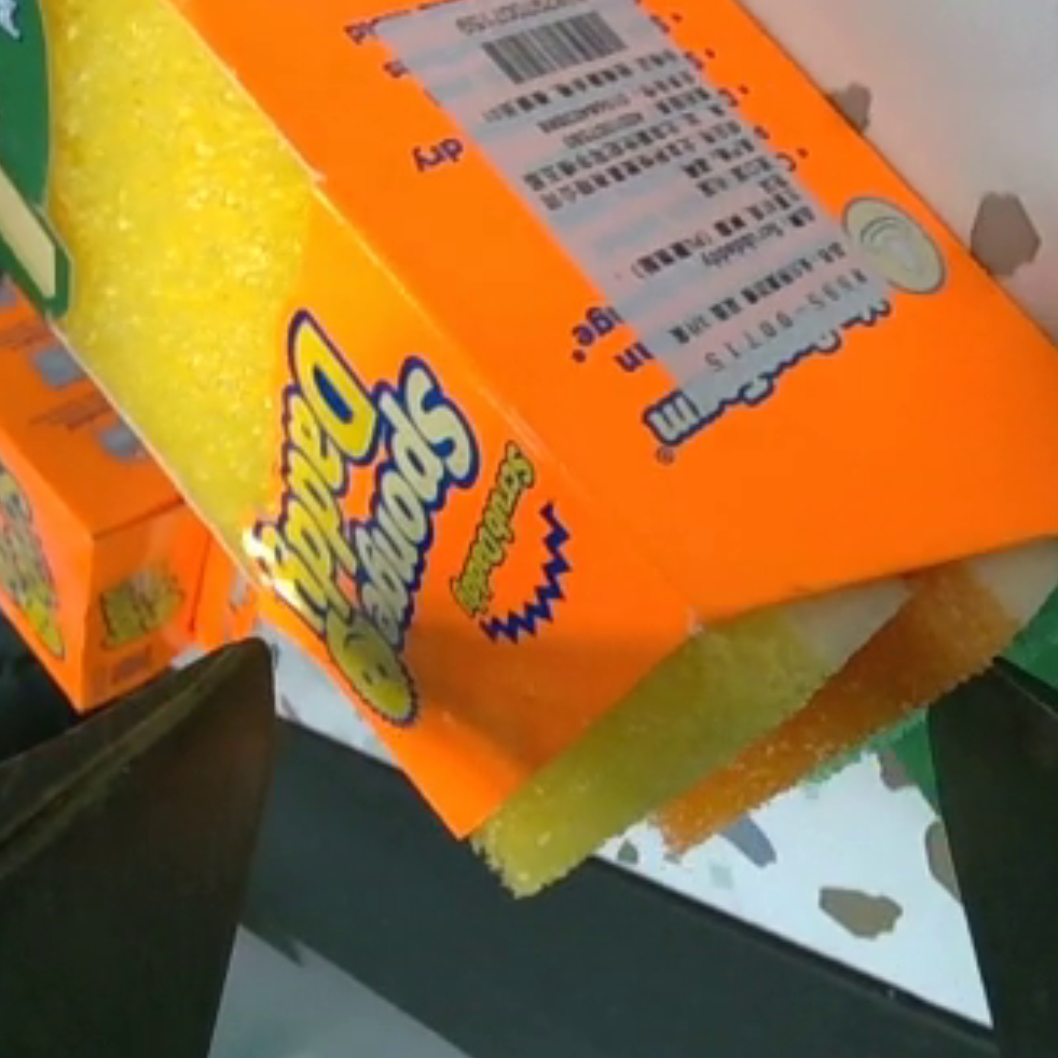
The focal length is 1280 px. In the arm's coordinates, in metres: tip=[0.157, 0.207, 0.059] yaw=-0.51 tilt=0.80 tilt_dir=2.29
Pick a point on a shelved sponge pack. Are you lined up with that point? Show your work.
Shelved sponge pack: at (590, 396)
Going straight down, the gripper lands at: (599, 674)
Gap right in the image ~ 0.008 m
Gap up in the image ~ 0.045 m
Image right, in the arm's axes = (cos(yaw), sin(yaw)) = (cos(-0.51), sin(-0.51)) = (0.873, -0.488)
Image up, in the arm's axes = (-sin(yaw), cos(yaw)) = (0.488, 0.873)
Move = gap right * image right + gap up * image up = 0.008 * (0.873, -0.488) + 0.045 * (0.488, 0.873) = (0.029, 0.035) m
Target = tip + move = (0.157, 0.207) + (0.029, 0.035) = (0.186, 0.242) m
Distance to move = sqrt(0.029**2 + 0.035**2) = 0.045 m
Lined up (within 0.02 m)? 0.045 >= 0.02, so no
